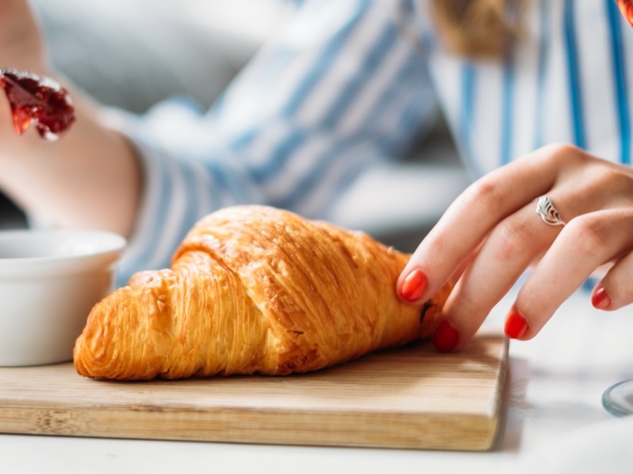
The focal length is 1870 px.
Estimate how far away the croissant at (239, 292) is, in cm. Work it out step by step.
Edge pixels: (92, 309), (450, 295)
True span: about 12.6 cm
Apparent span = sqrt((450 - 92)^2 + (309 - 295)^2) = 358 px
Depth = focal length * true span / apparent span = 1870 * 12.6 / 358 = 65.8 cm
